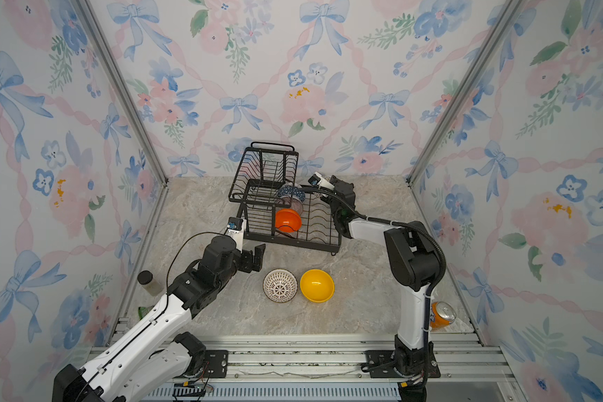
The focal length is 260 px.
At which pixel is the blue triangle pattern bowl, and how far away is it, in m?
(292, 189), 1.112 m
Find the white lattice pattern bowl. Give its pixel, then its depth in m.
(279, 283), 0.897 m
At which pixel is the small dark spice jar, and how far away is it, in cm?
(145, 277), 81.6 cm
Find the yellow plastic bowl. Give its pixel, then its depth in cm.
(317, 286), 86.9 cm
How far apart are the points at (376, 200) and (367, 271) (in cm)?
35.9
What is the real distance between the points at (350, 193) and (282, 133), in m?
0.447
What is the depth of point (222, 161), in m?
1.194
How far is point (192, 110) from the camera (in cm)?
100.0
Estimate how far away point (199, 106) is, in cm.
99.1
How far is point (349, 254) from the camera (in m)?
0.991
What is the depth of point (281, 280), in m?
0.899
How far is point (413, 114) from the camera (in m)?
1.023
